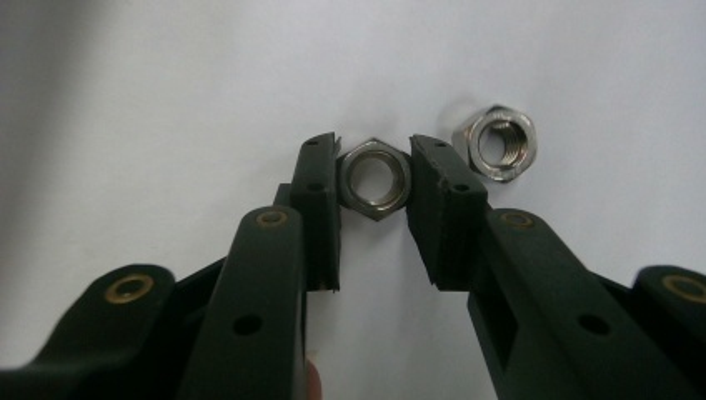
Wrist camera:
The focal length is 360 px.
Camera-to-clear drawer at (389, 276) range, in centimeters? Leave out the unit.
Not in view

